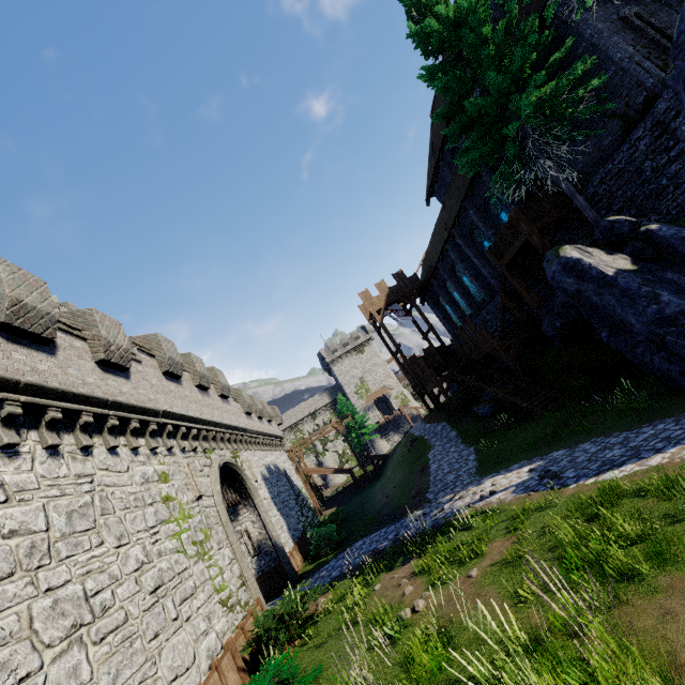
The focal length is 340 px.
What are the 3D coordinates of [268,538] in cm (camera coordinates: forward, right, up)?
(1767, -384, -1013)

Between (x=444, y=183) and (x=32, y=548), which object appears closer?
(x=32, y=548)

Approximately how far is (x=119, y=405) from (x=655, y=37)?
21626 millimetres

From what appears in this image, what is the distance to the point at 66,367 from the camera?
29.1 ft

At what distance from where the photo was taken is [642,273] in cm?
1086

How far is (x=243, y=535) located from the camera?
17719mm

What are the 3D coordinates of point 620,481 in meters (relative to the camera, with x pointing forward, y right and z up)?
(7.77, 6.30, -3.15)

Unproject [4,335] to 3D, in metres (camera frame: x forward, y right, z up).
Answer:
(7.53, -7.42, 0.15)

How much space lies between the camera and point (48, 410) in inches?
306

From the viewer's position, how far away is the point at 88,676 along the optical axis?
5930 millimetres

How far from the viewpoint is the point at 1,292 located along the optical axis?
7.53 meters

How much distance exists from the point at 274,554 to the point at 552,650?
15601 mm

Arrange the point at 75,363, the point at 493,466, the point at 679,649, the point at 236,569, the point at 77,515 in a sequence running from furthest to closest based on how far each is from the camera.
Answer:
the point at 493,466
the point at 236,569
the point at 75,363
the point at 77,515
the point at 679,649

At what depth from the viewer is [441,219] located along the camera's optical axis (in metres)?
29.1

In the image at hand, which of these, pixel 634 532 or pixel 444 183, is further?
pixel 444 183

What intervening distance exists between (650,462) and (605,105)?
12.9 metres

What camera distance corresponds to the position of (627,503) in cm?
700

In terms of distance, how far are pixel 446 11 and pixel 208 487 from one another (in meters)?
20.8

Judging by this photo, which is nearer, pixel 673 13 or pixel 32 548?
pixel 32 548

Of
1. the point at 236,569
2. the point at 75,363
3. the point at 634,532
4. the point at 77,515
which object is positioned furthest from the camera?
the point at 236,569

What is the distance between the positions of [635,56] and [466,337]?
1593 centimetres

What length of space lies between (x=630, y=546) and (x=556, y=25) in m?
17.9

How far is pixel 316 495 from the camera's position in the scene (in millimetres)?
40062
